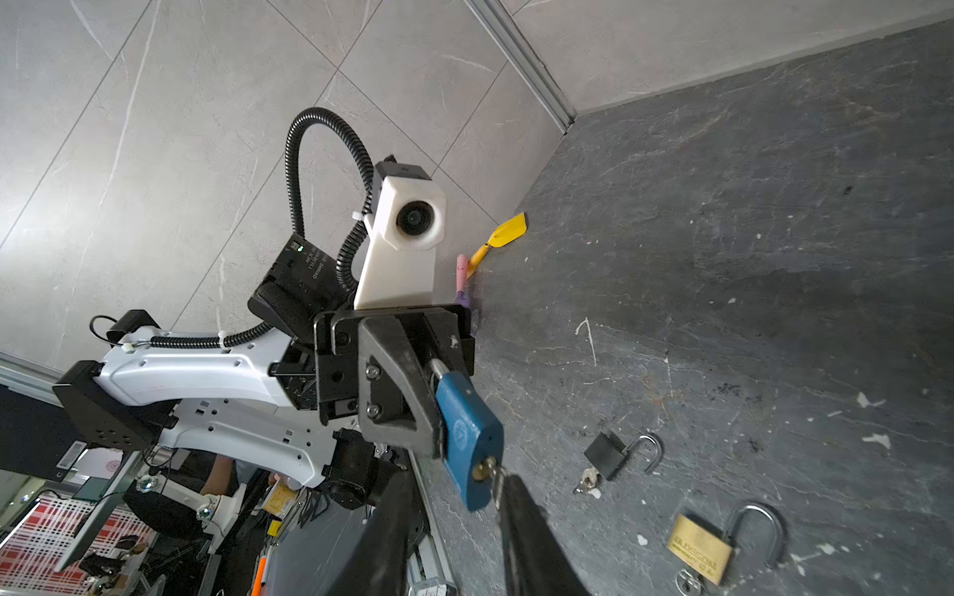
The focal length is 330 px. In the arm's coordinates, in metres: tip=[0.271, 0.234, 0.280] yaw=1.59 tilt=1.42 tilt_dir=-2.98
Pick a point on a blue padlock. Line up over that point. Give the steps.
Blue padlock: at (467, 437)
Where the gripper would land: below the picture
Offset right in the picture ~ -0.007 m
Offset up in the picture ~ 0.023 m
Picture right, in the arm's axes = (cos(yaw), sin(yaw)) = (cos(1.59), sin(1.59)) = (-0.019, 1.000)
Picture up, in the arm's axes = (-sin(yaw), cos(yaw)) = (-1.000, -0.019)
Move = offset right * picture right + offset up * picture up = -0.007 * (-0.019, 1.000) + 0.023 * (-1.000, -0.019) = (-0.023, -0.007) m
Target = tip + move = (0.271, 0.234) + (-0.023, -0.007) = (0.248, 0.227) m
Length of the move = sqrt((-0.023)**2 + (-0.007)**2) = 0.024 m
Lined up already (within 0.02 m)? 0.024 >= 0.02, so no
